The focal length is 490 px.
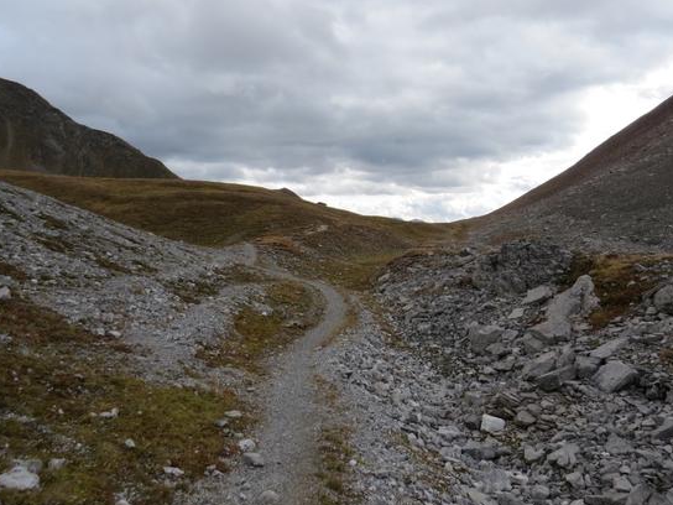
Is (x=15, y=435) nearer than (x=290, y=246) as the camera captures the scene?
Yes

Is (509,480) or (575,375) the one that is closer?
(509,480)

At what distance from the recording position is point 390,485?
1571 cm

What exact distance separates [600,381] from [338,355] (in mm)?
14405

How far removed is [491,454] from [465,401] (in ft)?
17.8

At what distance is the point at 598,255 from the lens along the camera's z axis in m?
39.4

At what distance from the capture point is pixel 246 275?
55539 mm

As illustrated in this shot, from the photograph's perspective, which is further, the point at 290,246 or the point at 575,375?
the point at 290,246

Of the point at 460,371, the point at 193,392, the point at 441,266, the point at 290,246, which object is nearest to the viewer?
the point at 193,392

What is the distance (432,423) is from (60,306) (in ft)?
67.8

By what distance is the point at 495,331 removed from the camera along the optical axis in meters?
33.1

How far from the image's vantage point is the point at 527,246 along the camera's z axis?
4267cm

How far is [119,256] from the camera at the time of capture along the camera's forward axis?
147 feet

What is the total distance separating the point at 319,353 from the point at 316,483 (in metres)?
16.5

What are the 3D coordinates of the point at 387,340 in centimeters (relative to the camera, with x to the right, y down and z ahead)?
(394, 675, 3796)

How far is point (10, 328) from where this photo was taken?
72.0 ft

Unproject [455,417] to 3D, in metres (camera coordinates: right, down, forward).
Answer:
(5.71, 7.88, 23.78)

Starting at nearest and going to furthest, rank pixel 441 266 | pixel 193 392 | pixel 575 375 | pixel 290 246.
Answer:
pixel 193 392 → pixel 575 375 → pixel 441 266 → pixel 290 246

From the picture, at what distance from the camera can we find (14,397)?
54.0 feet

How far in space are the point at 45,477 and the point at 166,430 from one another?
15.7 ft

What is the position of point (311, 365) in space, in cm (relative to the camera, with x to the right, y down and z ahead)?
(-148, 665, 2934)

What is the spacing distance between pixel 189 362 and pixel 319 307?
78.1 ft

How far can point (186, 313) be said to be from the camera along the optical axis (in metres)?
34.2
